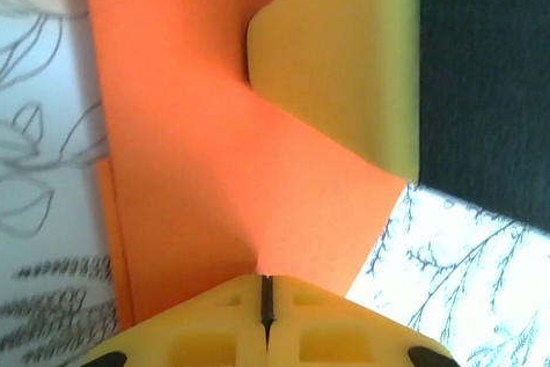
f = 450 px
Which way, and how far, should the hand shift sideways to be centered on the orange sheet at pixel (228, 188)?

Left by 0.3 inches

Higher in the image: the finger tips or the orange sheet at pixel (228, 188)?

The orange sheet at pixel (228, 188)

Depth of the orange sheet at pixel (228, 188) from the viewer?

About 3.5 inches

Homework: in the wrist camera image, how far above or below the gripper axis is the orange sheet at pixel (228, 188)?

Up by 0.9 inches

